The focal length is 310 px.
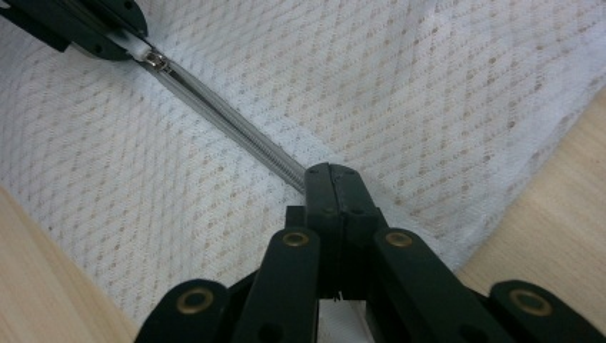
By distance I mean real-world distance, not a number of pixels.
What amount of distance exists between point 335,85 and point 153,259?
9.5cm

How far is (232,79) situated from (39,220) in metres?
0.10

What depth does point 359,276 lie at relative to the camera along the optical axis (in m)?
0.07

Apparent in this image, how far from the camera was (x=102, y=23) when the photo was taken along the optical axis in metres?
0.12

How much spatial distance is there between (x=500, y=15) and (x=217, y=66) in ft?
0.34

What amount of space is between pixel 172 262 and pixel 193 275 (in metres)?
0.01

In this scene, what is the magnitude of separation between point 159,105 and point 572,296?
15.9cm

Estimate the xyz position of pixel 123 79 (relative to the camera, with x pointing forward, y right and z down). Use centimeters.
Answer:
(13.3, -7.7, -4.0)

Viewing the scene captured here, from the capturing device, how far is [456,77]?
105 millimetres

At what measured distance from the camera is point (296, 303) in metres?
0.05

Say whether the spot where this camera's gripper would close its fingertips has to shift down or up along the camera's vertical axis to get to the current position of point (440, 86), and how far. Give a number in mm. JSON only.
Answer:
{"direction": "up", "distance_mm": 38}

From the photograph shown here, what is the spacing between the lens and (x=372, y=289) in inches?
2.82

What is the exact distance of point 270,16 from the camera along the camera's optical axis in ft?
0.40

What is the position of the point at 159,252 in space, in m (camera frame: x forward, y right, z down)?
(0.118, -0.054, 0.030)

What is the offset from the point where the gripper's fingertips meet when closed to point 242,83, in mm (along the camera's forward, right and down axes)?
(10, -32, -43)

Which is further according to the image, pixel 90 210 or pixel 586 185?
pixel 90 210

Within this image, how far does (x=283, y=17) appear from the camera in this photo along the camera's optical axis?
0.398ft

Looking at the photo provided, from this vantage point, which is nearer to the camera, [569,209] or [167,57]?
[569,209]

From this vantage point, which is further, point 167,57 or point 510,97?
point 167,57

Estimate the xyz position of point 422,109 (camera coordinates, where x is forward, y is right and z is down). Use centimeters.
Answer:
(10.7, 4.2, -2.2)

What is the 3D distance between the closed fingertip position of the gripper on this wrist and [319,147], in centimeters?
1.7

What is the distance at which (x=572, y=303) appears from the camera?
0.304 feet

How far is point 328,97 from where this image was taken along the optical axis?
0.373 feet

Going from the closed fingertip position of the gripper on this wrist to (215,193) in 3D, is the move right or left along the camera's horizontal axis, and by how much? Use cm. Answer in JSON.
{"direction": "left", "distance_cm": 4.1}
